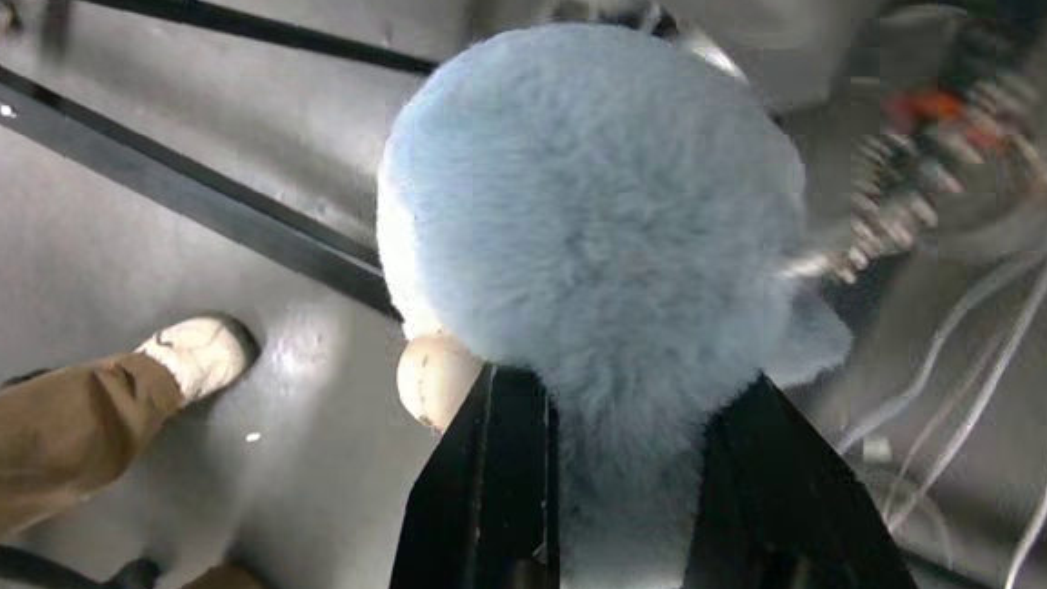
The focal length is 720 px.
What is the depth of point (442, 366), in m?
0.084
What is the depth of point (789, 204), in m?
0.081
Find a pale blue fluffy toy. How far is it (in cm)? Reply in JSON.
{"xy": [593, 235], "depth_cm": 7.6}
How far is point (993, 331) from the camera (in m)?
0.678
